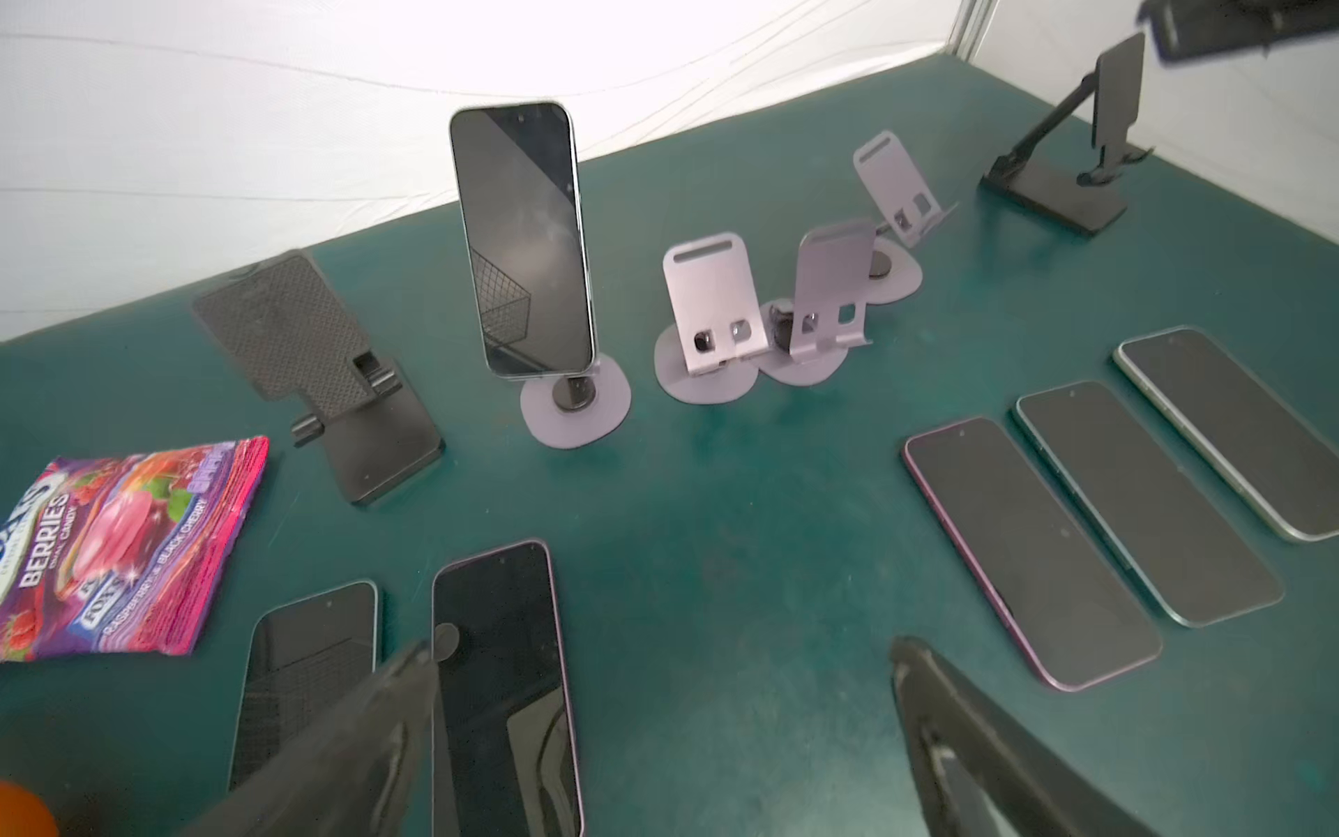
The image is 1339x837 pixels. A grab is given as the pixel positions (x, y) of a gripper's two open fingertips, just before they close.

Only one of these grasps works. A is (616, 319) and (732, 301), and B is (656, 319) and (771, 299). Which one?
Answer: B

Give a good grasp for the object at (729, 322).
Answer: [[651, 306], [768, 283]]

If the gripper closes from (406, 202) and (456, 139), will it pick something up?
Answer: No

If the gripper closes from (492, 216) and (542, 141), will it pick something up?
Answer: Yes

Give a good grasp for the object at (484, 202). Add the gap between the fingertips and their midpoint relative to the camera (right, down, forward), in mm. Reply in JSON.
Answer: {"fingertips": [[442, 183], [589, 151]], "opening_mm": 89, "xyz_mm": [-86, -133, 284]}

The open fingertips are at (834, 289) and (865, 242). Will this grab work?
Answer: No

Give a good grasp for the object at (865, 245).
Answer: [[774, 291], [887, 250]]

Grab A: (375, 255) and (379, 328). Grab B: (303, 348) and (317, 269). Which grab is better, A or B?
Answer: B

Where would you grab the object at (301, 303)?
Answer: [[206, 360], [356, 287]]

